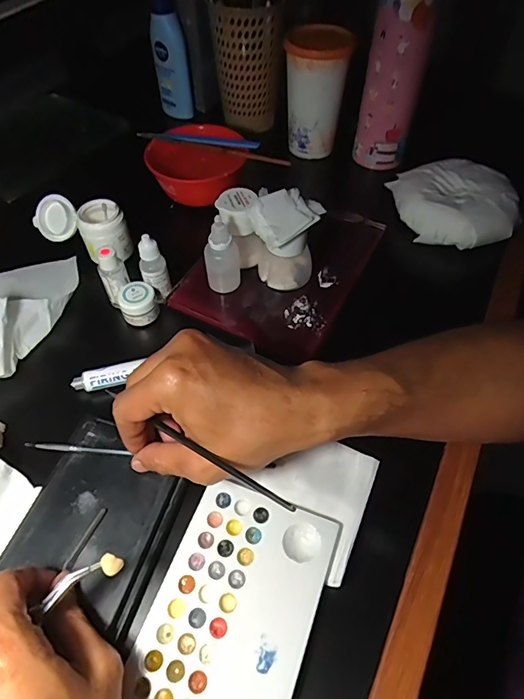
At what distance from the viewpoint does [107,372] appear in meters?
0.369

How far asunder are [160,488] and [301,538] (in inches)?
4.00

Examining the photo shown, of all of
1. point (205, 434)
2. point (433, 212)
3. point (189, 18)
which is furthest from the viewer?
point (189, 18)

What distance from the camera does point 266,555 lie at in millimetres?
292

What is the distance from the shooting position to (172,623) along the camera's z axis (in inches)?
10.63

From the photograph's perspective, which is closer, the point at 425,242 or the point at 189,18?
the point at 425,242

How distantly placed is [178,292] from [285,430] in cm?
21.0

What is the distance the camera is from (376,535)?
310mm

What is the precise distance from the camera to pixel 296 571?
0.941 feet

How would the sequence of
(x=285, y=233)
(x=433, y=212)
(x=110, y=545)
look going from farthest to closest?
(x=433, y=212) > (x=285, y=233) > (x=110, y=545)

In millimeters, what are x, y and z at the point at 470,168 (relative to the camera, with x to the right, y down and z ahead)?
(223, -194, 489)

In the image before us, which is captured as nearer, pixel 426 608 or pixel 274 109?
pixel 426 608

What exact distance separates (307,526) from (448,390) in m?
0.127

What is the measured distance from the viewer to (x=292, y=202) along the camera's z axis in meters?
0.393

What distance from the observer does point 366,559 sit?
30.0cm

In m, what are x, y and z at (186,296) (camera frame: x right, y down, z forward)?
(-0.070, -0.049, 0.423)

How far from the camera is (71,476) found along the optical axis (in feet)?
1.051

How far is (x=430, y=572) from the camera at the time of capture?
291mm

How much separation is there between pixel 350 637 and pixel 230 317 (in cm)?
25.8

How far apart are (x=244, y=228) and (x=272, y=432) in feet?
0.696

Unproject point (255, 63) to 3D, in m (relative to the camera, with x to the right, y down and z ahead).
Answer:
(-0.008, -0.333, 0.533)

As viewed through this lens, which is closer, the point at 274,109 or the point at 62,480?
the point at 62,480

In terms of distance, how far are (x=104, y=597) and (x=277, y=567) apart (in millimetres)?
106
